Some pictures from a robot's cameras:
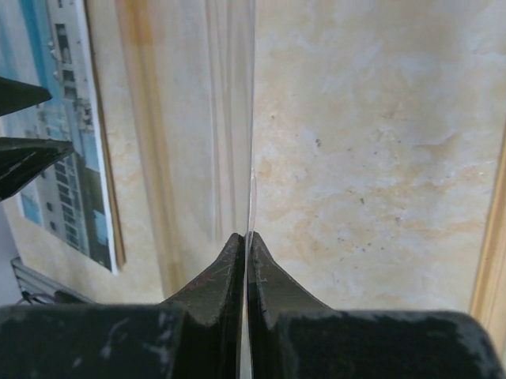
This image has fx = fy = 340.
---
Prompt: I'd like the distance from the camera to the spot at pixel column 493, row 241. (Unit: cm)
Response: ~21.9 cm.

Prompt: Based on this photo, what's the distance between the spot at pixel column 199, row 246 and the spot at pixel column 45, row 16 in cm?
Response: ~33.6 cm.

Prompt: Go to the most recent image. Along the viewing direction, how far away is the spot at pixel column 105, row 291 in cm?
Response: ~56.8 cm.

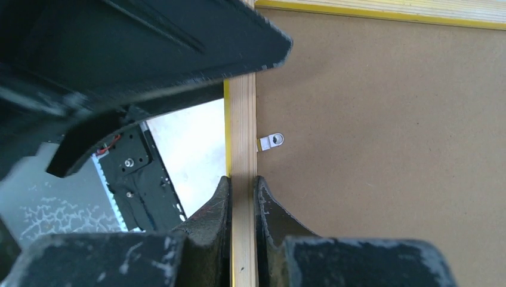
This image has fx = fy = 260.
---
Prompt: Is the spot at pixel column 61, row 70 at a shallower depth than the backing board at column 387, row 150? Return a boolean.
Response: True

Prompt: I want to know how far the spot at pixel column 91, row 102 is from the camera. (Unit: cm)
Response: ~7.7 cm.

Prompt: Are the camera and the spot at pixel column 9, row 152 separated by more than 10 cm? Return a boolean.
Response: False

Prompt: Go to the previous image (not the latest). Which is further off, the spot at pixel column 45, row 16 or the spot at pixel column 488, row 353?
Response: The spot at pixel column 45, row 16.

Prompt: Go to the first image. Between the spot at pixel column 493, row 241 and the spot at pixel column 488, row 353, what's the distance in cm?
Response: ~23.4 cm.

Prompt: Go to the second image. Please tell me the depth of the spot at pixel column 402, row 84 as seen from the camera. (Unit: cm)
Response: ~17.8 cm.

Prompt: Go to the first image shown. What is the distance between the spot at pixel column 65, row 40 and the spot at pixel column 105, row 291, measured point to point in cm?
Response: ~38.5 cm.

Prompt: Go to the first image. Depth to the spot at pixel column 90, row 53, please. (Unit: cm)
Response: ~38.7 cm.

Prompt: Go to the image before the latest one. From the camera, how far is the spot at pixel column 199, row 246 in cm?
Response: ~39.1 cm.

